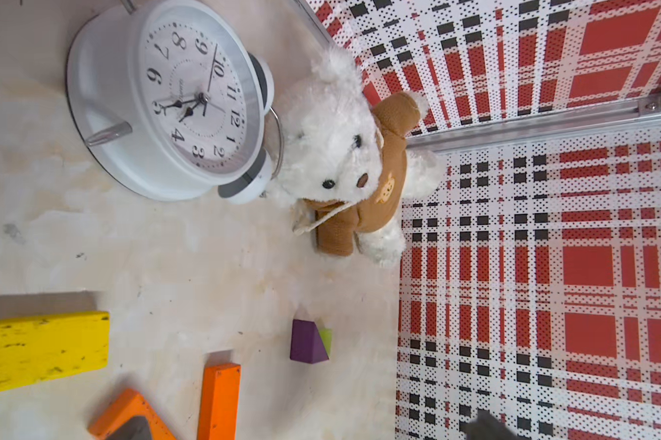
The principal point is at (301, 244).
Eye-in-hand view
[request] Give me the position of the orange bar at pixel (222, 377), taking the gripper's closed fingertip point as the reference, in centimetres along the camera axes (x forward, y right, z down).
[reply] (17.3, -6.8, 4.9)
[request] Determine where the clock lies with respect to the gripper's fingertips, reporting x, y, z in centimetres with camera axes x forward, y right, z down.
[reply] (9.8, -7.9, -13.3)
